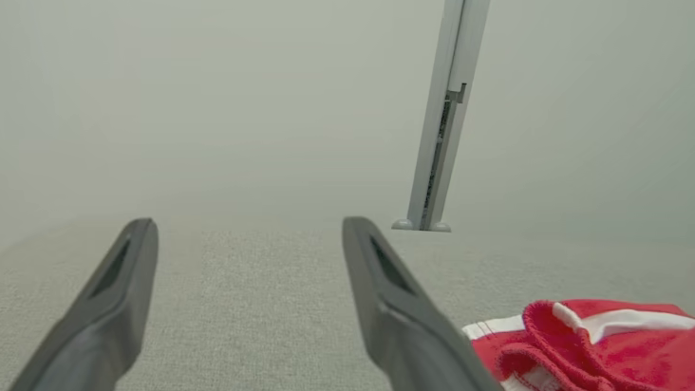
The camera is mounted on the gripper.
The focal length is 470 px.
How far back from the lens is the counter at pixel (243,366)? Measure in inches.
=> 11.9
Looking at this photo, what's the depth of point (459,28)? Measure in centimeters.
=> 82.6
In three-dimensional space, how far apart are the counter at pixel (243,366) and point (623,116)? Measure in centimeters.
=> 86.8
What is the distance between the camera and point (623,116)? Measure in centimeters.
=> 91.9
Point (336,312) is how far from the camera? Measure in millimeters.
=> 371
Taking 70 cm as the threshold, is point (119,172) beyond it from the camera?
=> Yes
